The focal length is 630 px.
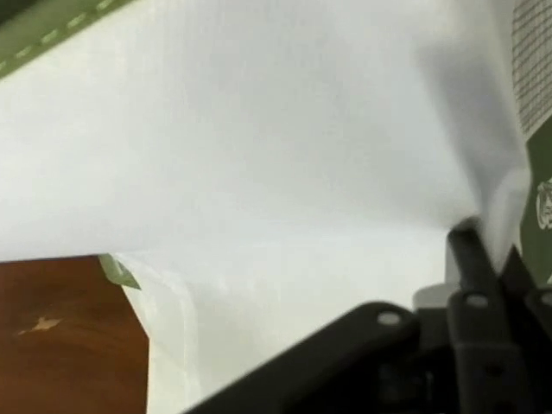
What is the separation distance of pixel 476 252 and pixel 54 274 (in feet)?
0.850

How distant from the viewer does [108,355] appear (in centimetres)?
37.8

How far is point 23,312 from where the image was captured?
35.7cm

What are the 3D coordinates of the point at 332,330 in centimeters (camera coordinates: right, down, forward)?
(1.0, 2.3, 11.7)

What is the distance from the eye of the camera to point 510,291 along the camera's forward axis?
0.133 m

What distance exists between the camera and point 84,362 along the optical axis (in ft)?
1.240

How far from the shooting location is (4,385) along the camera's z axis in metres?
0.377

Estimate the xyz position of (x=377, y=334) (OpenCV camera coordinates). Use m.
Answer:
(0.018, 0.023, 0.113)

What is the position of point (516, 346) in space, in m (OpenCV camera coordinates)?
(0.040, 0.023, 0.101)

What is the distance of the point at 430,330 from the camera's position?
12.3cm

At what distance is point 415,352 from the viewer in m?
0.117

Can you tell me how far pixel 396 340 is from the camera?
113 mm

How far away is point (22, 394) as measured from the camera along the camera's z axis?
0.382 metres
